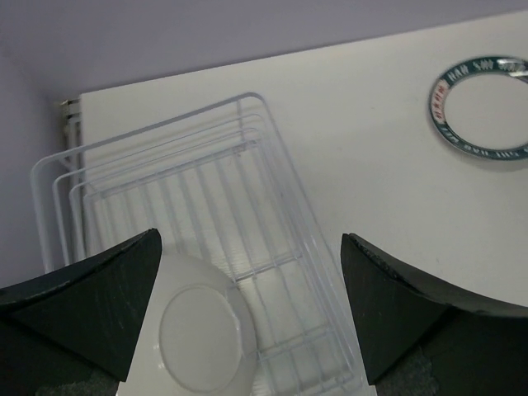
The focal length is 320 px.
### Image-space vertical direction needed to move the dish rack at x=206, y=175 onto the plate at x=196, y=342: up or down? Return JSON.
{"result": "down"}

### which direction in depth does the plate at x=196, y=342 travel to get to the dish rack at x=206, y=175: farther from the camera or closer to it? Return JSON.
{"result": "farther"}

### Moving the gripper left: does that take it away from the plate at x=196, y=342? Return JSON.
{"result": false}

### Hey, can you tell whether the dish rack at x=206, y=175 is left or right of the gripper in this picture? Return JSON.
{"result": "left"}

